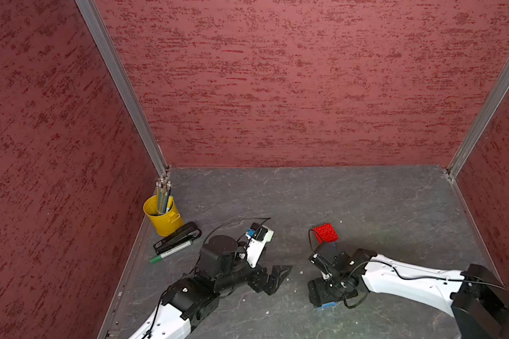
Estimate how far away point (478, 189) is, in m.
1.11
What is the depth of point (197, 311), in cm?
54.0
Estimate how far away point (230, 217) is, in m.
1.08
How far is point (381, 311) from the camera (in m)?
0.88
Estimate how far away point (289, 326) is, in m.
0.85
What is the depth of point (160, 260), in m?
0.97
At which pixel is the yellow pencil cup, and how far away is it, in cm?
(165, 224), 98.2 cm
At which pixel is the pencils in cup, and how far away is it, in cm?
(164, 197), 95.6 cm
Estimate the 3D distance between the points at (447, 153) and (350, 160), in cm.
38.5
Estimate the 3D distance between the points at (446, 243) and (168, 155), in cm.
108.5
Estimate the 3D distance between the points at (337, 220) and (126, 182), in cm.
72.5
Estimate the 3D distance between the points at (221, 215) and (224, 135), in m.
0.30
